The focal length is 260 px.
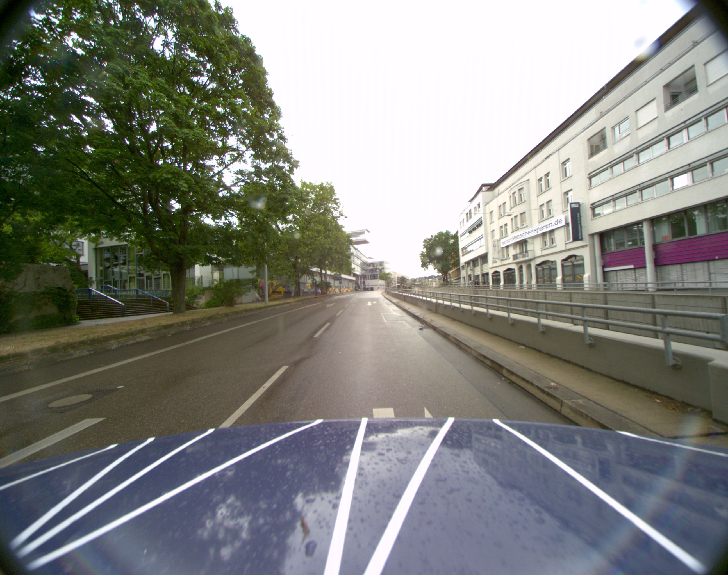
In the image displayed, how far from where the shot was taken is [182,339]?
940 centimetres

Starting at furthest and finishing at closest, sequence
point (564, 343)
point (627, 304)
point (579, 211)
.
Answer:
point (579, 211) → point (627, 304) → point (564, 343)

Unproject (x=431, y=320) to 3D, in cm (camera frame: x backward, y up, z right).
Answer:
(-1055, -124, 274)

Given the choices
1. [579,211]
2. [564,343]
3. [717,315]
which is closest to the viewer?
[564,343]

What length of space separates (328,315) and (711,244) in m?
26.1

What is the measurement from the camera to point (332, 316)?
14.5m

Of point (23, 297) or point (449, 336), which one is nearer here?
point (449, 336)

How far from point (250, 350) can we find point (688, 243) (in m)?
29.4

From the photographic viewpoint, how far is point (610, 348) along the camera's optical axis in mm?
3435

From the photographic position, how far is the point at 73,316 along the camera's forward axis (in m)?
14.8

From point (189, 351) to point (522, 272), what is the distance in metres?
40.8

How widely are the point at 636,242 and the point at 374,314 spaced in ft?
94.8

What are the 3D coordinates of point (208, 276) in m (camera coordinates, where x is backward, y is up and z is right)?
(-32.43, 1.72, -19.94)

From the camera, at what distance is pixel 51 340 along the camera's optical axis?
8159 millimetres

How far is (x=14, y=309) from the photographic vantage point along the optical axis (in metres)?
12.6

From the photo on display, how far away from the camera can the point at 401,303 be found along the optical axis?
19955 mm

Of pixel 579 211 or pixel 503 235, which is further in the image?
pixel 503 235

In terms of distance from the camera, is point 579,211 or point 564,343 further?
point 579,211

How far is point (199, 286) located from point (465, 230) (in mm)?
52076

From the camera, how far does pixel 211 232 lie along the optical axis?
18240mm

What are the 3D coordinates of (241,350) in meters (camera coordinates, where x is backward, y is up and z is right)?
(-7.36, -1.73, -3.58)

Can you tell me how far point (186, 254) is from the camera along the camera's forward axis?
12.6 meters

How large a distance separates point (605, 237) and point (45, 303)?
4285 cm
